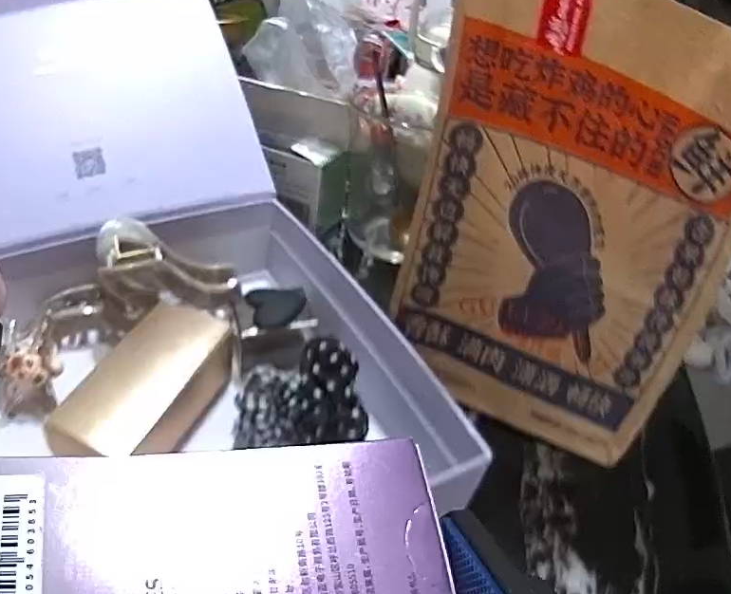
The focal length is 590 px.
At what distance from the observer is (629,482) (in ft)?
0.985

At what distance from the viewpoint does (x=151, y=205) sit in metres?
0.330

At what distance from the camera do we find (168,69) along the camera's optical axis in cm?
35.5

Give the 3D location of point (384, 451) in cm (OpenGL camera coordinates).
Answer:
(0.5, -3.1, -11.7)

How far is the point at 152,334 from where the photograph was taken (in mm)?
275

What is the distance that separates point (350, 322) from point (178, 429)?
107mm

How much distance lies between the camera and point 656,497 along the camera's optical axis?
0.964ft

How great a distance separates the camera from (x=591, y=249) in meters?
0.255

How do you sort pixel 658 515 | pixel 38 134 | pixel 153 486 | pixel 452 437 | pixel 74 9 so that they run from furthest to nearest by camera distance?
pixel 74 9, pixel 38 134, pixel 658 515, pixel 452 437, pixel 153 486

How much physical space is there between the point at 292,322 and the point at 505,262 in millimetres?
116

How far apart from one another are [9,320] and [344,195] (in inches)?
9.98

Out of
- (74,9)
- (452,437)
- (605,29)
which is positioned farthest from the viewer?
(74,9)

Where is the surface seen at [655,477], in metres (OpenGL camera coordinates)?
(0.178, -0.098, -0.305)

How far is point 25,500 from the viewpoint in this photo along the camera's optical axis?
0.297 ft

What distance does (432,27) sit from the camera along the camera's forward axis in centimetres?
45.1

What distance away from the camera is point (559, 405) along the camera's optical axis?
298mm

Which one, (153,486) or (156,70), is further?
(156,70)

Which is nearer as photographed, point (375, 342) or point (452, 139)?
point (452, 139)

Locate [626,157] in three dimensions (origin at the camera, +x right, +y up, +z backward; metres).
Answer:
(0.114, 0.059, -0.229)

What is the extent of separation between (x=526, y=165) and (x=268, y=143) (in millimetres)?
217

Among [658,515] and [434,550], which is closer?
[434,550]

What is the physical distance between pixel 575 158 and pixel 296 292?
17.2 cm

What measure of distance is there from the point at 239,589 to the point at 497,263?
215 millimetres
